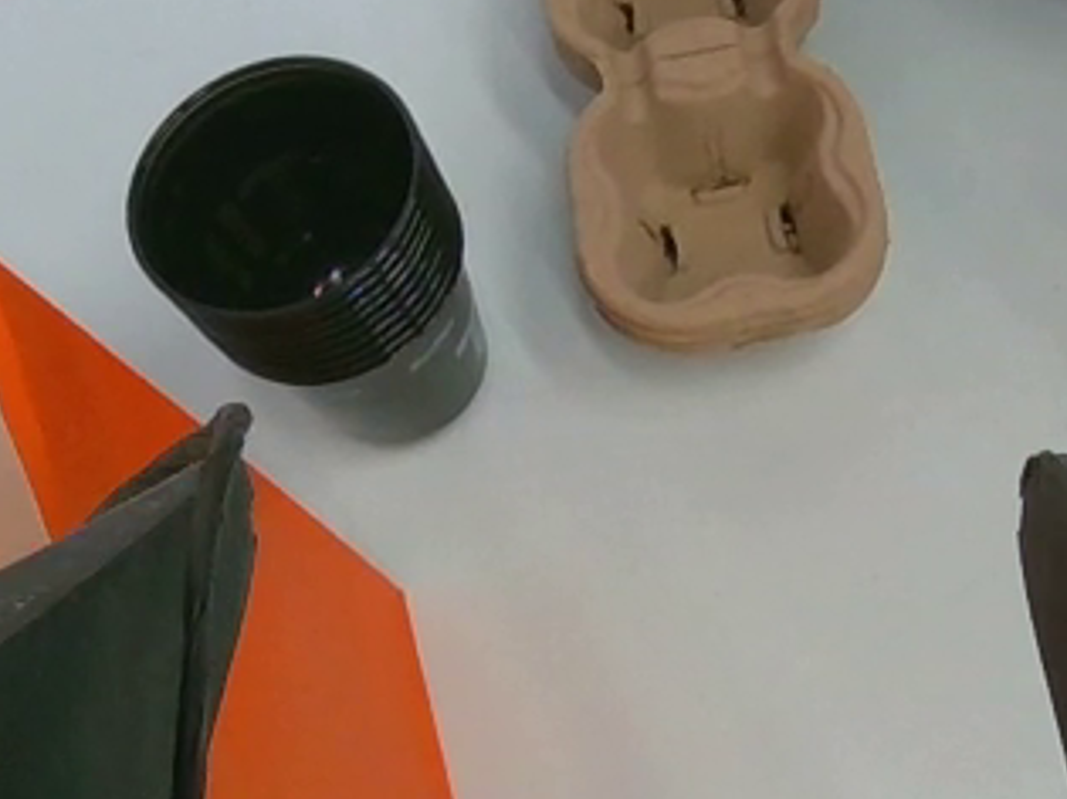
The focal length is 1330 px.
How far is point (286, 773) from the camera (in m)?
0.281
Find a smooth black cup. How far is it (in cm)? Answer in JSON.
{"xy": [289, 204], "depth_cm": 43.5}
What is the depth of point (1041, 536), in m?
0.142
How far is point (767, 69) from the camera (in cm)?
47.7
